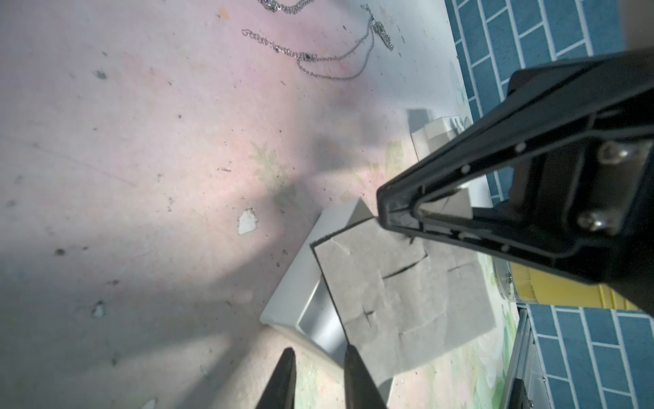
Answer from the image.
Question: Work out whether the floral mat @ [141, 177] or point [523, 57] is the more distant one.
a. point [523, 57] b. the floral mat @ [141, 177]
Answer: a

